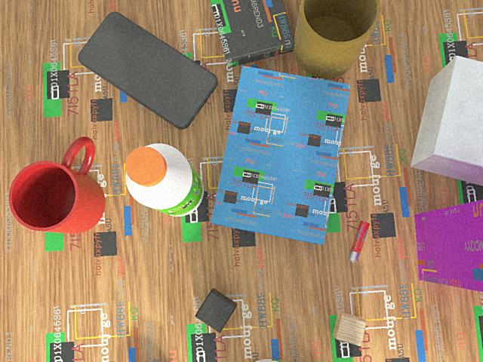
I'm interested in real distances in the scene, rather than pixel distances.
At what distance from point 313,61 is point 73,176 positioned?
0.885ft

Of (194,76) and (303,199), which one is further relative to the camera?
(194,76)

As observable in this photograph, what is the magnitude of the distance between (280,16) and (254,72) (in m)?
0.068

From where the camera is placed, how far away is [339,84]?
529mm

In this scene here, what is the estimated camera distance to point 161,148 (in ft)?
1.360

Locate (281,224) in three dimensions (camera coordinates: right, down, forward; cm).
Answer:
(4.2, 4.5, 51.0)

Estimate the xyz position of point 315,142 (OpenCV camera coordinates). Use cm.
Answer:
(7.9, -4.0, 52.1)

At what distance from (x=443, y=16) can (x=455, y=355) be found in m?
0.373

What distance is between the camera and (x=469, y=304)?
51.6 cm

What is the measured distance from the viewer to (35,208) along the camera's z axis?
51.0 cm

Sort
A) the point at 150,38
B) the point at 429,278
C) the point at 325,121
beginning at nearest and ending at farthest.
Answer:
the point at 429,278 → the point at 325,121 → the point at 150,38

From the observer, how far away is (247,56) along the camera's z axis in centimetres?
54.1

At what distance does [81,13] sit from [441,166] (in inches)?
17.17

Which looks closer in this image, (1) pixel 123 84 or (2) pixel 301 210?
(2) pixel 301 210

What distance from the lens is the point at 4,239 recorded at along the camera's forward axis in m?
0.540

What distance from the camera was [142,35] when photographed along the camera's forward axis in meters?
0.559

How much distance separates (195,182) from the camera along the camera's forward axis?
468mm
